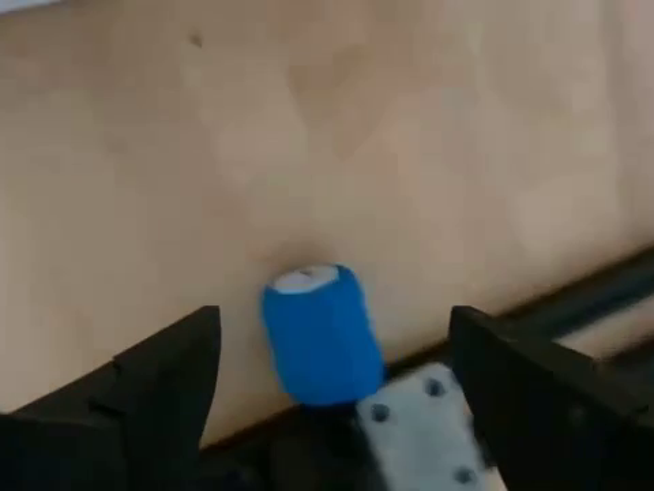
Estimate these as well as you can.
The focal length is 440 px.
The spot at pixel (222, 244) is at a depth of 220 millimetres.
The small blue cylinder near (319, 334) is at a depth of 192 millimetres.
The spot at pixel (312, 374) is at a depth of 195 millimetres.
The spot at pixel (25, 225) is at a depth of 199 millimetres.
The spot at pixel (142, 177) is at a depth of 208 millimetres.
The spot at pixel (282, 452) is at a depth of 217 millimetres.
